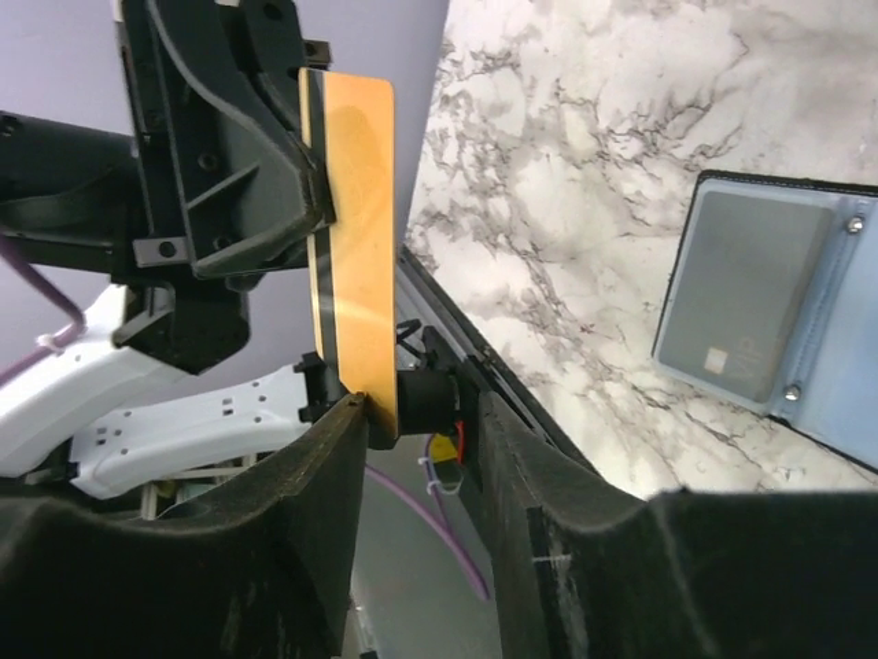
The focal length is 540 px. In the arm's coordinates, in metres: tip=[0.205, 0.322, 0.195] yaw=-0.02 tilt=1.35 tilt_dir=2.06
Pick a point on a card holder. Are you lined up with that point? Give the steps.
Card holder: pixel (770, 315)
Where the gripper would land if lowered vertically: (809, 401)
Error right in the image ≈ -0.007 m
Error up in the image ≈ 0.037 m
Image right, in the arm's axes = (cos(yaw), sin(yaw)) = (cos(-0.02), sin(-0.02)) = (1.000, -0.020)
Image up, in the arm's axes = (-sin(yaw), cos(yaw)) = (0.020, 1.000)
Move = error right · image right + error up · image up = -0.007 · (1.000, -0.020) + 0.037 · (0.020, 1.000) = (-0.006, 0.037) m
Target = tip + move = (0.205, 0.322) + (-0.006, 0.037) = (0.199, 0.359) m
Distance to move = √((-0.006)² + 0.037²) = 0.037 m
Lined up (within 0.02 m)? 0.037 ≥ 0.02, so no
